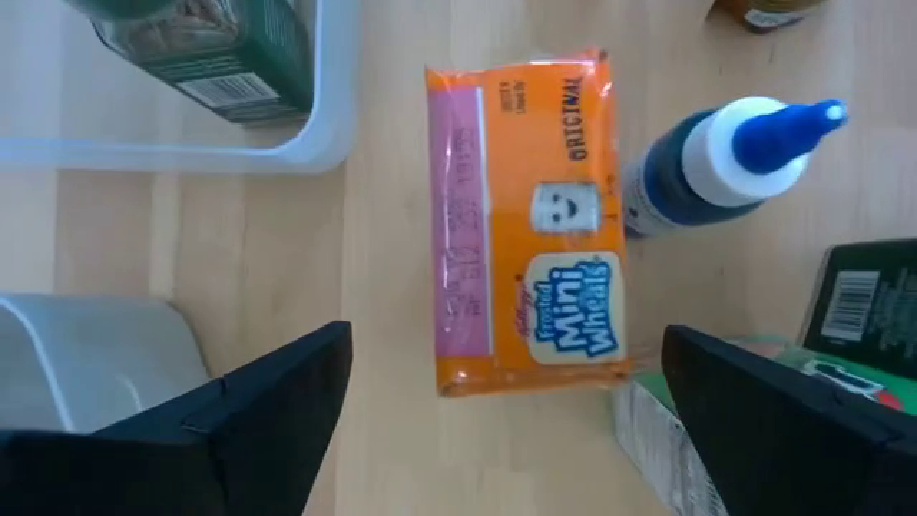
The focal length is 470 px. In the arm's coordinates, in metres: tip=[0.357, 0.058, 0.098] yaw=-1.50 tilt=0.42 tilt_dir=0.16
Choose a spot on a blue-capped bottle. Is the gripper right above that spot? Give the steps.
Blue-capped bottle: pixel (727, 159)
Where the gripper would land: (505, 343)
Offset right in the picture ~ 0.058 m
Offset up in the picture ~ 0.046 m
Picture right, in the arm's axes = (cos(yaw), sin(yaw)) = (cos(-1.50), sin(-1.50)) = (0.071, -0.997)
Picture up, in the arm's axes = (-sin(yaw), cos(yaw)) = (0.997, 0.071)
Move = offset right * picture right + offset up * picture up = 0.058 * (0.071, -0.997) + 0.046 * (0.997, 0.071) = (0.050, -0.055) m
Target = tip + move = (0.357, 0.058) + (0.050, -0.055) = (0.407, 0.003) m
Length of the move = sqrt(0.050**2 + (-0.055)**2) = 0.074 m
Lined up (within 0.02 m)? 0.074 >= 0.02, so no
